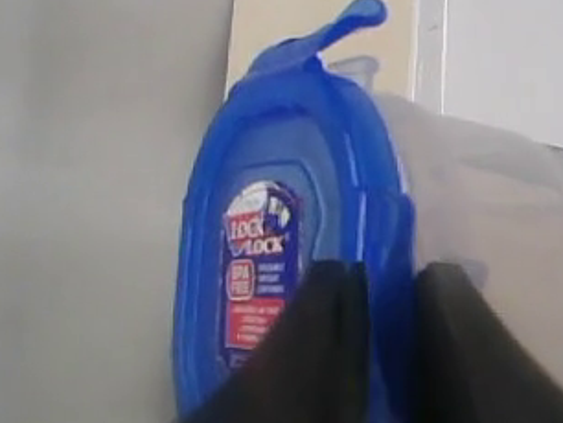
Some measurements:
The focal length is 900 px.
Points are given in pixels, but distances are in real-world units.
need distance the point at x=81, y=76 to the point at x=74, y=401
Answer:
roughly 8.3 in
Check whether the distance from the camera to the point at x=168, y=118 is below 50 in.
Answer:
yes
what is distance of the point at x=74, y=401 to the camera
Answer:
Estimated at 24.3 in.
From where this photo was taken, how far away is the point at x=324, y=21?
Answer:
21.3 in or so.
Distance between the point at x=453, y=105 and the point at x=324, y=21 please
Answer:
Approximately 6.1 in.
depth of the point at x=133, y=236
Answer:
It's 25.1 in away.
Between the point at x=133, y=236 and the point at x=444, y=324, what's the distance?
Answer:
I'd say 21.6 in.
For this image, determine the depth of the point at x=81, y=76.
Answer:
Around 24.5 in.
